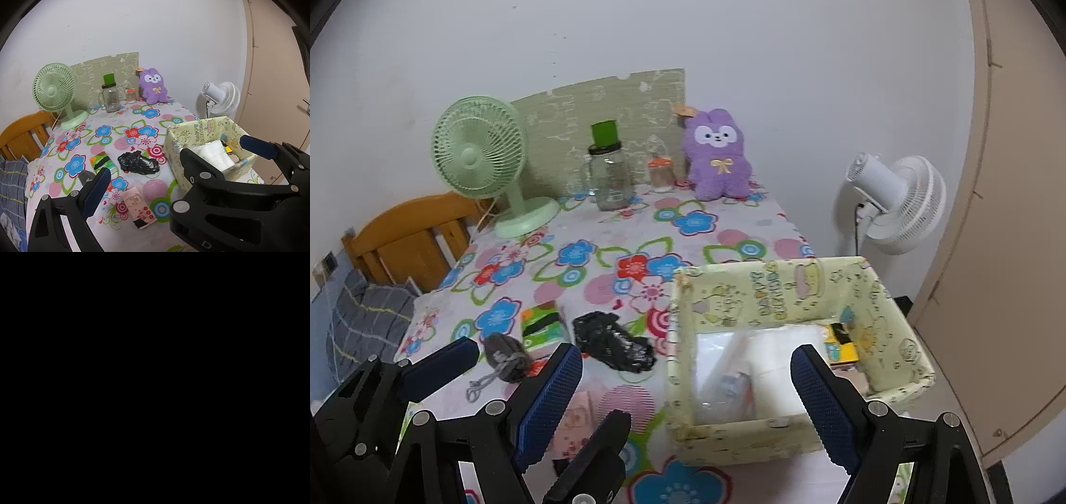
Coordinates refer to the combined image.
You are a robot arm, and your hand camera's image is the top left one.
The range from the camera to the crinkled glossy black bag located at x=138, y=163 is 10.9 inches.
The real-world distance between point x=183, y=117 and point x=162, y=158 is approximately 9.4 inches.
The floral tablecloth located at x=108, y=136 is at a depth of 16.1 inches.
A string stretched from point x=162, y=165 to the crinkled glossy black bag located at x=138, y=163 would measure 2.6 inches.
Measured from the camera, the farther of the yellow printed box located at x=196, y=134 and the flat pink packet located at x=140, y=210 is the yellow printed box.
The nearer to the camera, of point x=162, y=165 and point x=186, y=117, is point x=162, y=165.
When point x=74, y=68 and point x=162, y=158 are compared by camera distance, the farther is point x=74, y=68.
